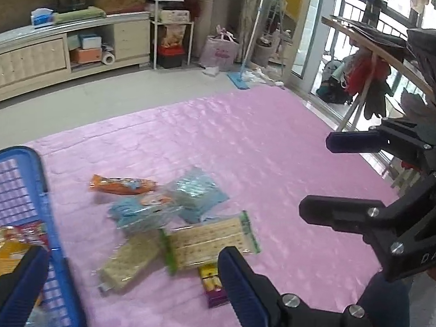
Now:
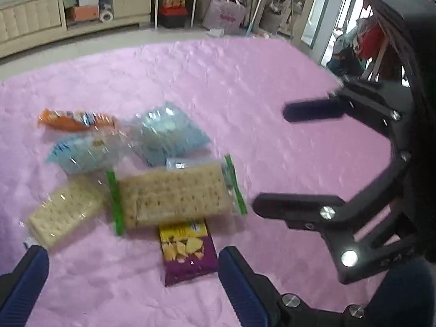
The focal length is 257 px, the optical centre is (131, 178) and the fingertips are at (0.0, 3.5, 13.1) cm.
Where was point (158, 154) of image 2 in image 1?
[193, 213]
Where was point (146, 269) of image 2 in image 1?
[194, 298]
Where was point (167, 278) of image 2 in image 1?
[210, 302]
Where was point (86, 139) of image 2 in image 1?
[147, 207]
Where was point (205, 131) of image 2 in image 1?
[224, 189]
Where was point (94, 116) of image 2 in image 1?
[139, 182]
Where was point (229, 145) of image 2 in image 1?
[243, 199]
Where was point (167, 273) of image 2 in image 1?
[209, 299]
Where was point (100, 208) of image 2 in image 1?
[156, 257]
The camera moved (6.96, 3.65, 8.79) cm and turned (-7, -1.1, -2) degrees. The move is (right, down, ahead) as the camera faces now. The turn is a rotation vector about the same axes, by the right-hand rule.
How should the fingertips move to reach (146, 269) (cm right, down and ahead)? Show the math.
In image 1: (194, 298)
Lens distortion: too large to triangulate
Depth ≈ 23.5 cm
Right of the camera ≈ 1.4 cm
Down from the camera ≈ 8.7 cm
From the fingertips = (right, down, depth) - fingertips = (1.4, 8.7, 23.5) - (0.0, 3.5, 13.1) = (1.4, 5.2, 10.4) cm
Between the fingers? no
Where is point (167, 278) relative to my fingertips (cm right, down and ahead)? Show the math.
In image 1: (210, 302)
Lens distortion: too large to triangulate
Depth ≈ 22.1 cm
Right of the camera ≈ 3.3 cm
Down from the camera ≈ 9.1 cm
From the fingertips = (right, down, depth) - fingertips = (3.3, 9.1, 22.1) - (0.0, 3.5, 13.1) = (3.3, 5.6, 9.0) cm
Between the fingers? no
